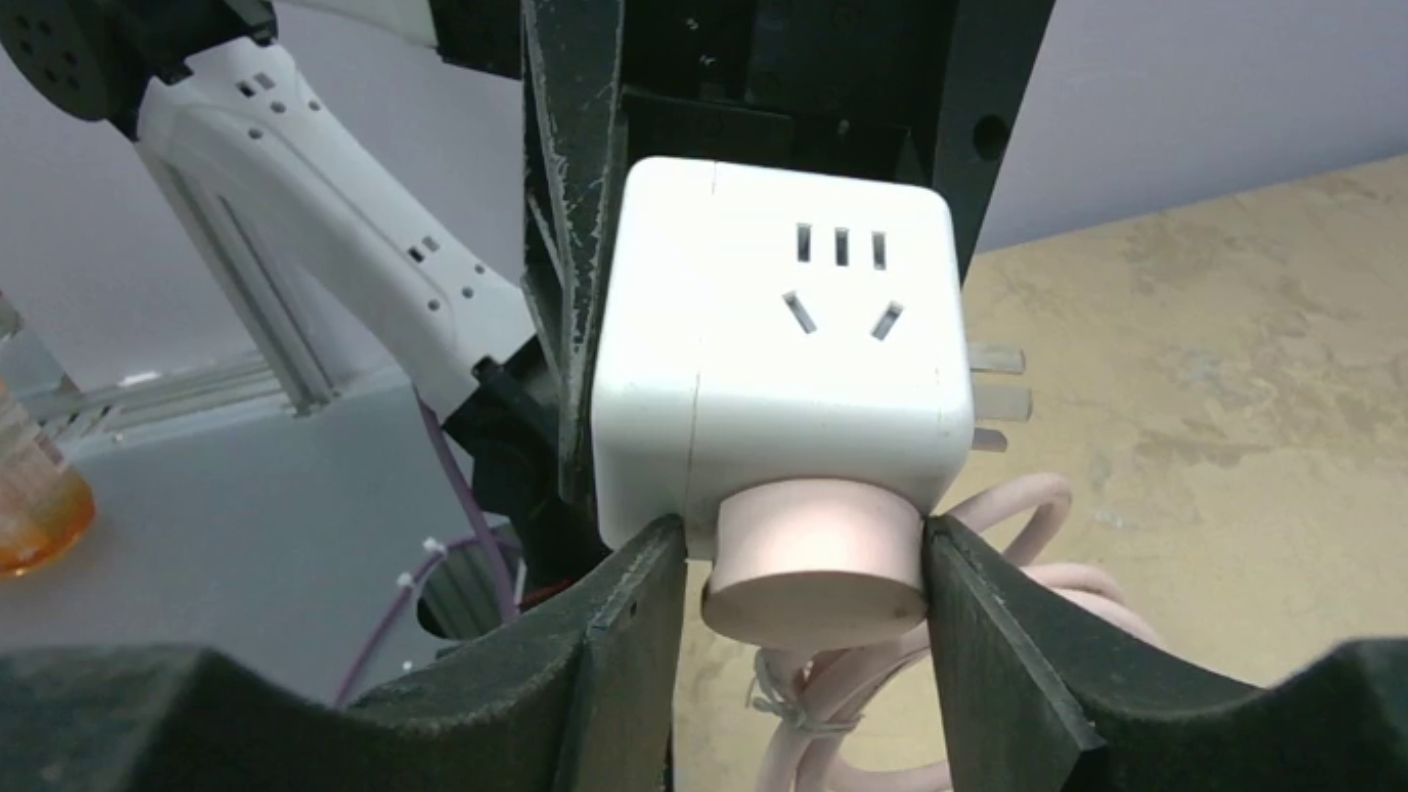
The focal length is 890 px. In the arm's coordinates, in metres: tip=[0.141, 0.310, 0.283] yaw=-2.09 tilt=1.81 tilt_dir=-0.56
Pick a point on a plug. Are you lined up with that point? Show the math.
Plug: pixel (778, 402)
Going straight down, the gripper lands at: (805, 511)
Offset right in the picture ≈ 0.001 m
Offset up in the picture ≈ -0.008 m (as if seen from straight overhead; perspective puts the point's pixel above the landing spot)
Picture right, in the arm's axes = (cos(yaw), sin(yaw)) = (cos(-2.09), sin(-2.09)) = (-0.496, -0.868)
Picture up, in the arm's axes = (-sin(yaw), cos(yaw)) = (0.868, -0.496)
Move = offset right × picture right + offset up × picture up = 0.001 × (-0.496, -0.868) + (-0.008) × (0.868, -0.496) = (-0.007, 0.003) m
New position = tip + move = (0.141, 0.310) + (-0.007, 0.003) = (0.134, 0.313) m
Length of the move = √((-0.007)² + 0.003²) = 0.008 m
Lined up (within 0.02 m)? 0.008 < 0.02, so yes
